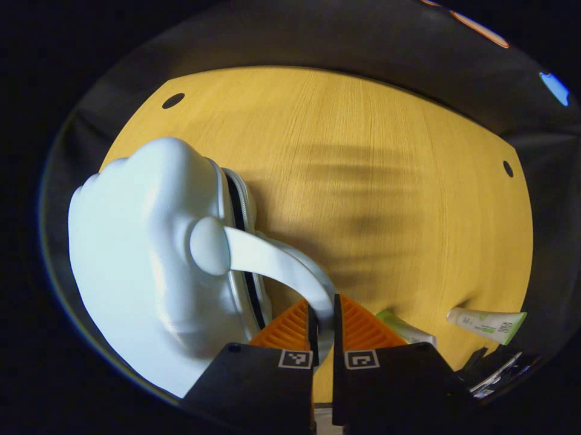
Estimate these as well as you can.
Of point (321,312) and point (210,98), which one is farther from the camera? point (210,98)
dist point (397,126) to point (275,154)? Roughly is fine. 8 inches
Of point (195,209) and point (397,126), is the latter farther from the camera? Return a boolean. true
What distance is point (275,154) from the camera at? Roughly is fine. 9 inches
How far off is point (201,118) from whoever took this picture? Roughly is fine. 10 inches
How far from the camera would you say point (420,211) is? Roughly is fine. 9 inches
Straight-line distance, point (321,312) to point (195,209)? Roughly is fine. 4 inches
